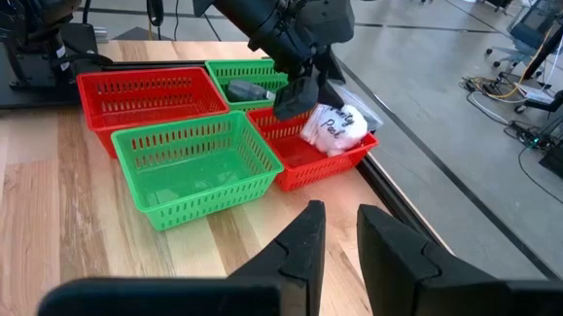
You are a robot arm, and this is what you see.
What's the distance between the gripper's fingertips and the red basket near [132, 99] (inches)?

16.5

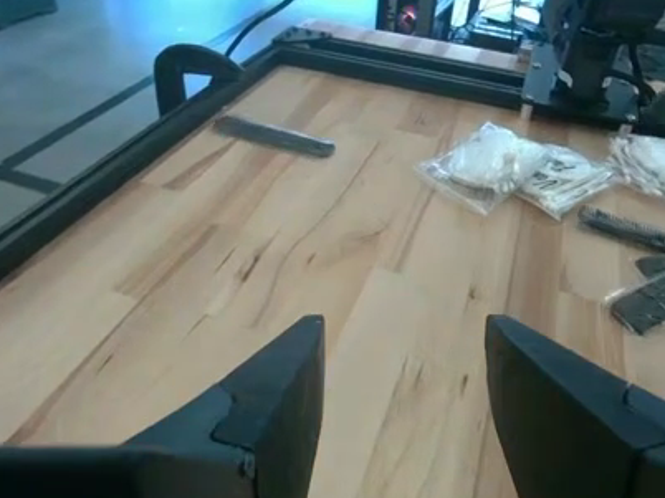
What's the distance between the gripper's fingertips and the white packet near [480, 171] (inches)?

15.0

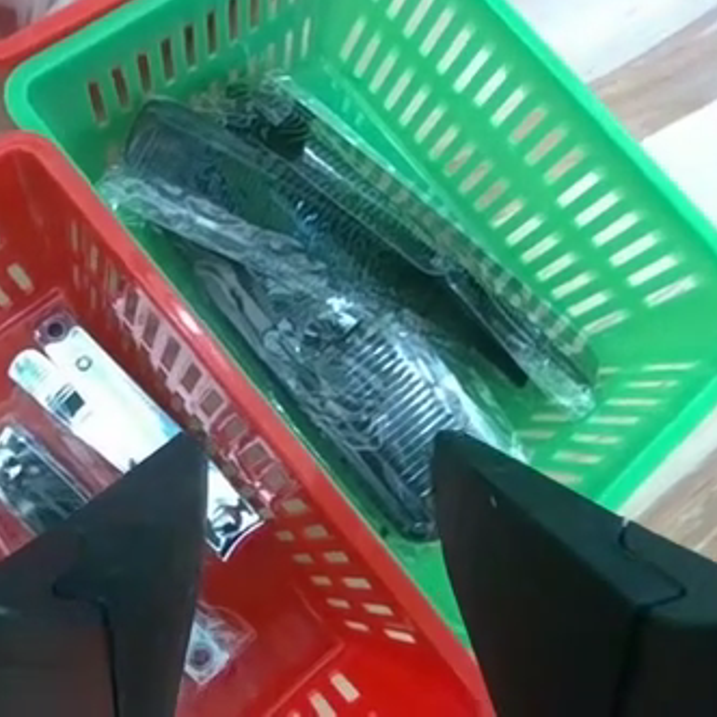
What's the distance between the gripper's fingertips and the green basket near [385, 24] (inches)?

5.5

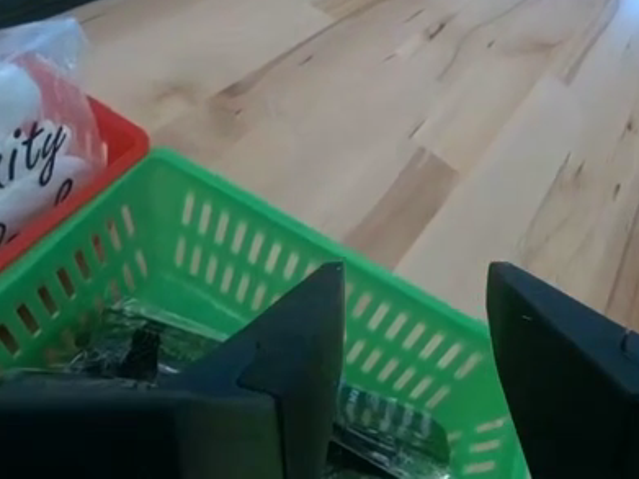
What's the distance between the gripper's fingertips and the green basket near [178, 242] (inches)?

4.8

